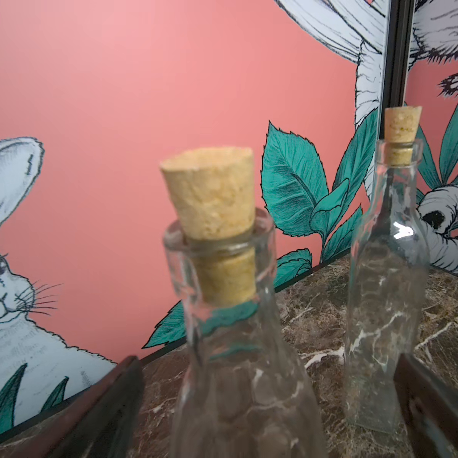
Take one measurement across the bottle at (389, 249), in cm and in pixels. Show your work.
Physical size ≈ 26.9 cm
Endpoints: (376, 430), (401, 107)
Size in the image = √((401 − 376)² + (430 − 107)²) = 324 px
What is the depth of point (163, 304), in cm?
37.8
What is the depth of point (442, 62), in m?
0.463
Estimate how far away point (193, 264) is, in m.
0.061
